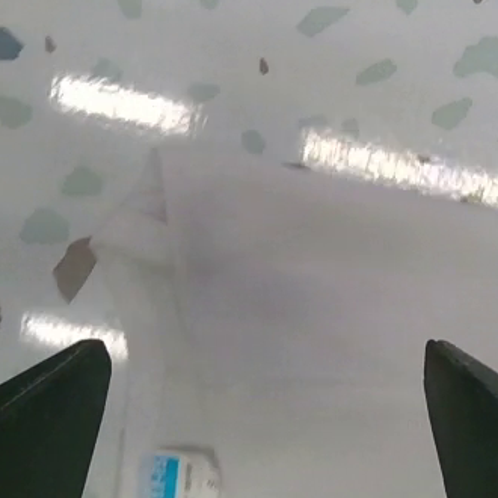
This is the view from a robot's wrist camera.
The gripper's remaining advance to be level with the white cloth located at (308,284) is 55 mm.
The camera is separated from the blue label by 224 mm.
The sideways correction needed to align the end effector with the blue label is 43 mm to the left.
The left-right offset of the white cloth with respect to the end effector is 13 mm to the right.
